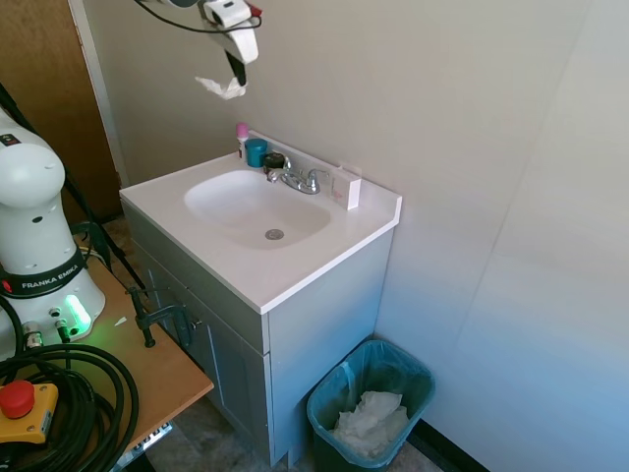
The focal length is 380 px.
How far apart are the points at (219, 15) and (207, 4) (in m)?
0.039
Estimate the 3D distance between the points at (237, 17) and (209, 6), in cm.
6.1
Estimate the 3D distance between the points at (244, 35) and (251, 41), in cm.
1.9
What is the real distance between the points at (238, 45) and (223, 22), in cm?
5.1
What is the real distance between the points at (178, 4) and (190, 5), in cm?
2.3
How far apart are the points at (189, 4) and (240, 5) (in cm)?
11.0
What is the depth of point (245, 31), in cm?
79.6
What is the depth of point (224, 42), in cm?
86.6
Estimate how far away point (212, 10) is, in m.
0.778
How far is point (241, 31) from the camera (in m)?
0.792
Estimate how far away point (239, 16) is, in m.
0.776
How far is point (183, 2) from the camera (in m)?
0.709
